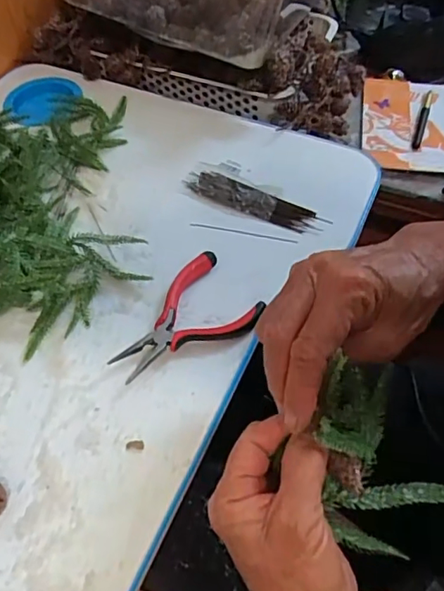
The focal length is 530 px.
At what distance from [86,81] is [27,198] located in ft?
0.76

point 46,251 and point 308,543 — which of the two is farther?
point 46,251

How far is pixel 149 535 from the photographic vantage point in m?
0.36

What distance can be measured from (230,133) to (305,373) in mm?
353

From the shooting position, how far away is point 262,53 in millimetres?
531

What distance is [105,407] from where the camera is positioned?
405mm

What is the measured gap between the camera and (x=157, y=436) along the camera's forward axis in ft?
1.30

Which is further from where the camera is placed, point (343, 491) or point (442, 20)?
point (442, 20)

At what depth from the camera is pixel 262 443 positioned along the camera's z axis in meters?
0.34

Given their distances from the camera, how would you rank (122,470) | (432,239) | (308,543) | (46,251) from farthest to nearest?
(46,251) > (122,470) > (432,239) > (308,543)

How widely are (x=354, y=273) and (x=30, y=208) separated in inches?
12.54

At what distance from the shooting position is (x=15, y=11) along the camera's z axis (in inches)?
24.58

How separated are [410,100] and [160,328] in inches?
21.42

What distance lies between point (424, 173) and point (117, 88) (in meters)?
0.40

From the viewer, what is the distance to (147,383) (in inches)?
16.40

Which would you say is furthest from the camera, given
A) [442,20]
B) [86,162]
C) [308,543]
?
[442,20]

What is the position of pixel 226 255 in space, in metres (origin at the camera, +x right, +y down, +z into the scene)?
(0.003, -0.037, 0.483)

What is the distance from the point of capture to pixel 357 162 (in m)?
0.55

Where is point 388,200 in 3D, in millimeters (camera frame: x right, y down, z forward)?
(208, -121, 679)

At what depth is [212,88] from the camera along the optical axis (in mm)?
624

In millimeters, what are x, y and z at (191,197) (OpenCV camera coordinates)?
(-31, -98, 523)

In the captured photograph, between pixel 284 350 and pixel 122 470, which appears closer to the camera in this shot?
pixel 284 350

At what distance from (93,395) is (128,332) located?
5.9 cm
